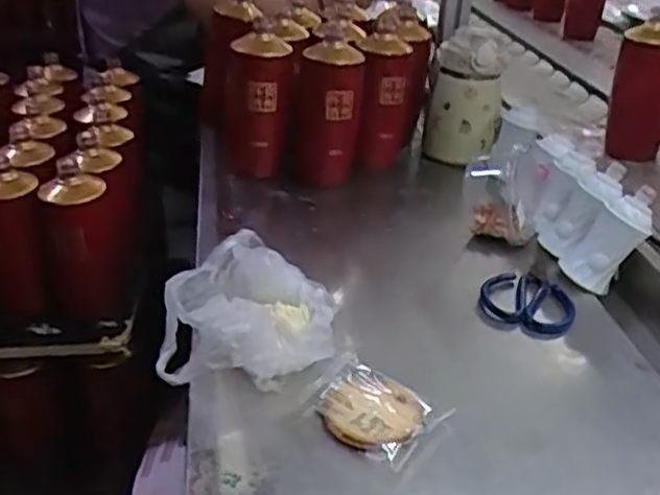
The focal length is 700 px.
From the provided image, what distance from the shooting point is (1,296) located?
82.6 cm

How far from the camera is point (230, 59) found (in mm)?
852

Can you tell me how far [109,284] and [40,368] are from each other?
14.2cm

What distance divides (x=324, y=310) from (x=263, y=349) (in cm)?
9.1

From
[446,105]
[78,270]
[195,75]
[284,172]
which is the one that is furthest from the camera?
[195,75]

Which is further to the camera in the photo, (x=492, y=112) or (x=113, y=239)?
(x=492, y=112)

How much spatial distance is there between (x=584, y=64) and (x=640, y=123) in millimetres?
845

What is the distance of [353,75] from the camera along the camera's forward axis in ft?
3.01

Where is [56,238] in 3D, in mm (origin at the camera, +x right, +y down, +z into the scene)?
(-313, -10, 806)

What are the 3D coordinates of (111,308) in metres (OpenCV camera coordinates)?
(-0.269, 0.075, 0.863)

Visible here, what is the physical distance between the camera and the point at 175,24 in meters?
1.49

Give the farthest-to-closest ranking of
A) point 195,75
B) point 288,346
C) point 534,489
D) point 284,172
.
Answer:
point 195,75 → point 284,172 → point 288,346 → point 534,489

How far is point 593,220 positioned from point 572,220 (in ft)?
0.14

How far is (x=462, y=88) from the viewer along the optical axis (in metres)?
1.02

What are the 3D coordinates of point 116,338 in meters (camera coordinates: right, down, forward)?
(-0.265, 0.113, 0.872)

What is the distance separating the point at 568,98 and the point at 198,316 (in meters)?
1.00

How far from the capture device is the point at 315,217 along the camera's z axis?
2.975ft

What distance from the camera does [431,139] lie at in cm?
106.7

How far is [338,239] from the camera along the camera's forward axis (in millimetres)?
902

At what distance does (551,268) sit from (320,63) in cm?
39.0

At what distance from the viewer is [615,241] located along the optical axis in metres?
0.75

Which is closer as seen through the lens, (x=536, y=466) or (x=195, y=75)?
(x=536, y=466)

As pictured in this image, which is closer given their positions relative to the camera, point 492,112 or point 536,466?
point 536,466
